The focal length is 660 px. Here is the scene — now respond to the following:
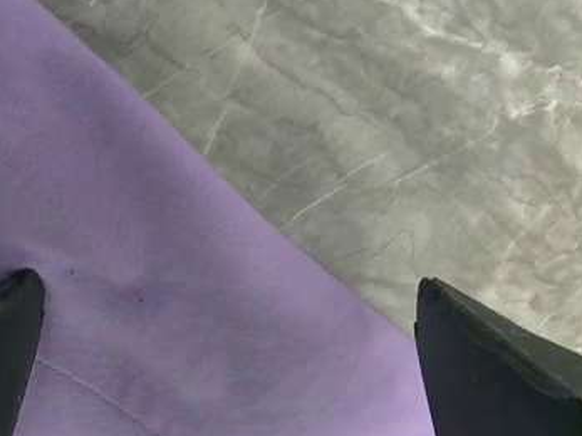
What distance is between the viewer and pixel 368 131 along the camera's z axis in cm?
17.1

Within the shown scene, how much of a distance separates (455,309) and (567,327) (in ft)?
0.411

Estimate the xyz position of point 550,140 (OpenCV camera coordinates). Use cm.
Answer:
(7.6, -2.3, 19.7)

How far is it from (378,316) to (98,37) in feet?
0.358

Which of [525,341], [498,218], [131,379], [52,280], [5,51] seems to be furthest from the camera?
[498,218]

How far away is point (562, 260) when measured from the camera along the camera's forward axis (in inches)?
8.53

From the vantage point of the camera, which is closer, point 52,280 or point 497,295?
point 52,280

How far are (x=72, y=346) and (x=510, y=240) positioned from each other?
13.1cm

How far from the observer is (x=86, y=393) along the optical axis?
16.8 cm

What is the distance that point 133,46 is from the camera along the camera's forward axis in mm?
140

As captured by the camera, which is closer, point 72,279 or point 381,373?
point 72,279

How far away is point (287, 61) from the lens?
6.13 inches

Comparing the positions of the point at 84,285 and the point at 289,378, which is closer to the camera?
the point at 84,285

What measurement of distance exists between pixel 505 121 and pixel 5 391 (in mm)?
145

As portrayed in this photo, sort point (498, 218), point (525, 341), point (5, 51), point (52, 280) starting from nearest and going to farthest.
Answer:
1. point (525, 341)
2. point (5, 51)
3. point (52, 280)
4. point (498, 218)

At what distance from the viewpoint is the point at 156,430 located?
18.1 centimetres

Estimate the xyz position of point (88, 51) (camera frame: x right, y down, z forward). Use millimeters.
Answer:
(-43, -35, 135)

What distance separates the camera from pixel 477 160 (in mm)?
189

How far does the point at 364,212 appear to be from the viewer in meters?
0.179

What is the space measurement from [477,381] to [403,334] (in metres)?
0.090

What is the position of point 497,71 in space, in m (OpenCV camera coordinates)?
(0.056, -0.040, 0.181)

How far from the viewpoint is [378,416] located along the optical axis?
0.673 feet

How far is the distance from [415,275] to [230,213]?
0.207 feet
